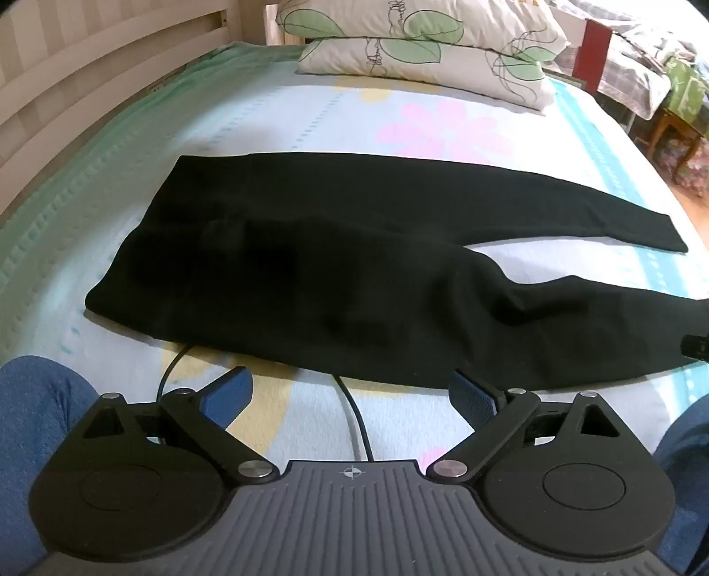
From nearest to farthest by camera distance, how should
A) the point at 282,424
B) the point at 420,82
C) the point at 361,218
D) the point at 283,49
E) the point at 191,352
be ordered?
the point at 282,424, the point at 191,352, the point at 361,218, the point at 420,82, the point at 283,49

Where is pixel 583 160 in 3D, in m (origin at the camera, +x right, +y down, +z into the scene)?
(0.451, -0.259, 0.475)

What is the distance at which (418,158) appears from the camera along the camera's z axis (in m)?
0.419

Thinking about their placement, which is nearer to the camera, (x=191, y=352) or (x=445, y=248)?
(x=191, y=352)

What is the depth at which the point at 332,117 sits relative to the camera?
527mm

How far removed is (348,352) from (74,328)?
31.7 cm

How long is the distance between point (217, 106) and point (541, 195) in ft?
2.181

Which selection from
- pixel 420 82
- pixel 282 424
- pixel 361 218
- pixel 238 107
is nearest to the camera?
pixel 282 424

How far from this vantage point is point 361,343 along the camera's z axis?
0.248 m

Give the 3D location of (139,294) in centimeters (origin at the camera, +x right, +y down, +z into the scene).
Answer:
(-20.8, 0.1, 27.3)

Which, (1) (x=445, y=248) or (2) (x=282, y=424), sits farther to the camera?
(1) (x=445, y=248)

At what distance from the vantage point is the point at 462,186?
0.384m

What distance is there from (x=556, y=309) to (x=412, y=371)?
163 millimetres

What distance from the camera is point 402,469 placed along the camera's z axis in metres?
0.061

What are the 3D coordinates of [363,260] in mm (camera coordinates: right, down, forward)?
(11, -28, 277)

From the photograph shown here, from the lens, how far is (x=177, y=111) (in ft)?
1.983

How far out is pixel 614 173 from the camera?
17.96 inches

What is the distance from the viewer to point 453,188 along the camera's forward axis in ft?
1.252

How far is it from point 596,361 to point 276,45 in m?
1.300

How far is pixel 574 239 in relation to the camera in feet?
1.129

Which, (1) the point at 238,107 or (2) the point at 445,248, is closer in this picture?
(2) the point at 445,248

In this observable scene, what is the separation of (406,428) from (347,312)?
3.96 inches

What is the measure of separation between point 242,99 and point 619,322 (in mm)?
788
